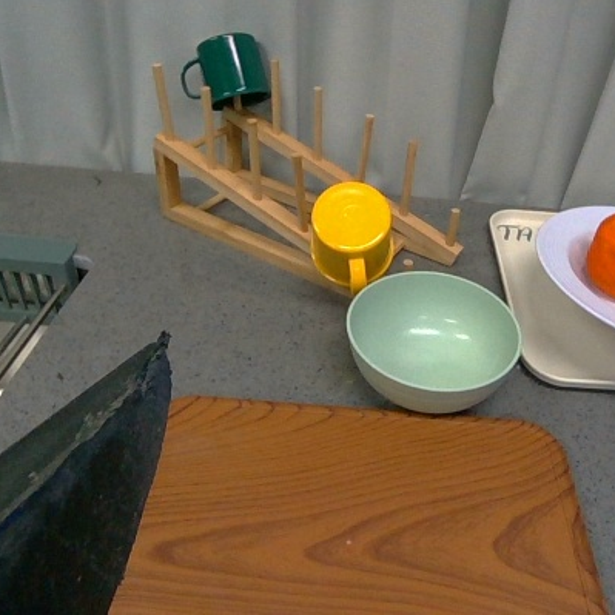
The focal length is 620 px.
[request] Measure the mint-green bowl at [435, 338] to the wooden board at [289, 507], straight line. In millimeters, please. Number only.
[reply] 200
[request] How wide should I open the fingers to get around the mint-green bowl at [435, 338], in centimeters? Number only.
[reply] 13.2
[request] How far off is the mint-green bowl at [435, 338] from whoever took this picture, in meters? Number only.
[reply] 0.534
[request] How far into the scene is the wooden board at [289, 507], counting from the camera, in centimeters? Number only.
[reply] 39.4
